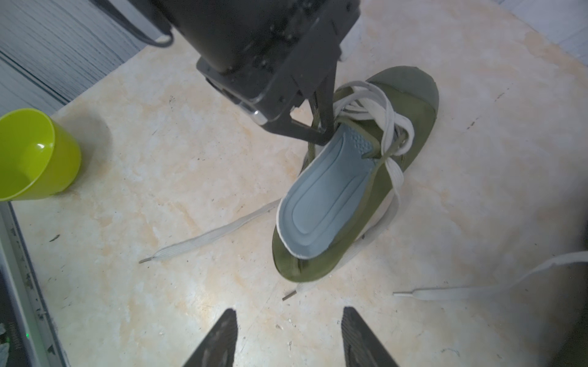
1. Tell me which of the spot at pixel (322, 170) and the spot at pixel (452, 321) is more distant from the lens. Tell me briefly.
The more distant is the spot at pixel (452, 321).
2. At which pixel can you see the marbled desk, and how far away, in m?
(159, 159), 0.289 meters
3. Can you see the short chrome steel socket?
No
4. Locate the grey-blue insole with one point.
(325, 196)
